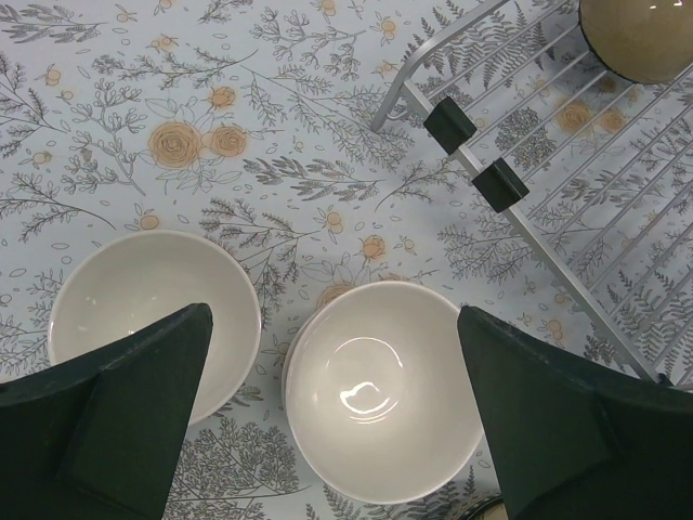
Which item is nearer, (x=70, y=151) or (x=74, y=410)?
(x=74, y=410)

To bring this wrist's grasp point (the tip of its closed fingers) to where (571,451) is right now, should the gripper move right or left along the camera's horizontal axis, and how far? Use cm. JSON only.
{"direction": "right", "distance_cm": 4.6}

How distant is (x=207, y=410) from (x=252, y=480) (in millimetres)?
86

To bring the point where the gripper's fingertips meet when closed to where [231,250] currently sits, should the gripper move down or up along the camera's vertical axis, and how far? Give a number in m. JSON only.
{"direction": "up", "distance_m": 0.028}

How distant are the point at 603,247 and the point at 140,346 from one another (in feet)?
1.287

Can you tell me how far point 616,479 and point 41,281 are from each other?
1.115 ft

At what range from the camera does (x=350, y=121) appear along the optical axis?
0.358 meters

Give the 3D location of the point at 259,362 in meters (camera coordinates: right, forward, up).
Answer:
(-0.057, 0.305, -0.071)

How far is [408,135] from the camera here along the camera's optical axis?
1.194 ft

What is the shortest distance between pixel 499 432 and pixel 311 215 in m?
0.245

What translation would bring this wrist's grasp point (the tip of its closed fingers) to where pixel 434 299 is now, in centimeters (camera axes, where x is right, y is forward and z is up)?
(5.6, 9.1, -0.2)

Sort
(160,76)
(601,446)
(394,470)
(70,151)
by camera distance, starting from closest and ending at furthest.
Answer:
(601,446) < (394,470) < (70,151) < (160,76)

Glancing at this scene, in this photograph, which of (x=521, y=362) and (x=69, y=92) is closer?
(x=521, y=362)

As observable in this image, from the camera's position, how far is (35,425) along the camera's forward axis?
0.064m

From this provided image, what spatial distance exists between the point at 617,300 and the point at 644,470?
0.361 m

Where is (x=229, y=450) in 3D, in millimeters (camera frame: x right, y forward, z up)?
(-75, 290, -128)

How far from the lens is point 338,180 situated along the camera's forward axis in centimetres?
34.5

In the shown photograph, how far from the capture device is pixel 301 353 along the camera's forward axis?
0.223 metres

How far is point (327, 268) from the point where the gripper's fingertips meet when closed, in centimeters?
17.9

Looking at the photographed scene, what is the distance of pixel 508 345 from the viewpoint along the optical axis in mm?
108

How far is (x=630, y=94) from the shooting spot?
41.4 centimetres

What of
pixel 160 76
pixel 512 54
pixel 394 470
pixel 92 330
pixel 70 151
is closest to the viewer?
pixel 394 470

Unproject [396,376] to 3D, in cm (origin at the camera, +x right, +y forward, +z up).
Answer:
(3.9, 28.5, -7.5)

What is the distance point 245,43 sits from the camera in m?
0.358

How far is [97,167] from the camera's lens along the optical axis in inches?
12.46

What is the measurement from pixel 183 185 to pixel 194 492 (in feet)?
0.715
